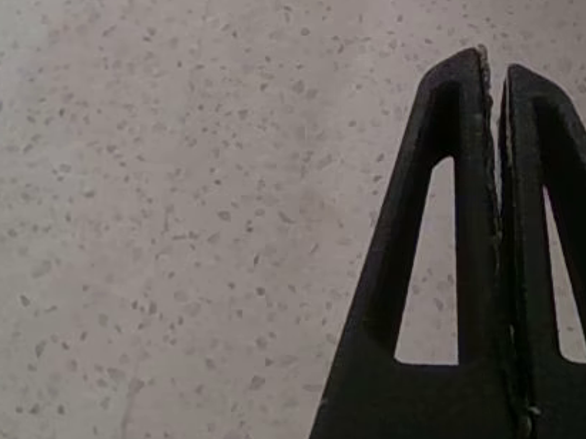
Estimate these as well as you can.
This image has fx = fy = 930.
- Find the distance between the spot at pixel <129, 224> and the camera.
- 31.8 centimetres
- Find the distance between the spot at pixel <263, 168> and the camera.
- 31.9 centimetres
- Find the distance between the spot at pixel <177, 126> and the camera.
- 32.9 centimetres
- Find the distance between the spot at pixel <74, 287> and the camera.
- 31.2 centimetres
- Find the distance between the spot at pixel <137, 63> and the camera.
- 34.0 centimetres
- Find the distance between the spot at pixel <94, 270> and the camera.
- 31.4 centimetres
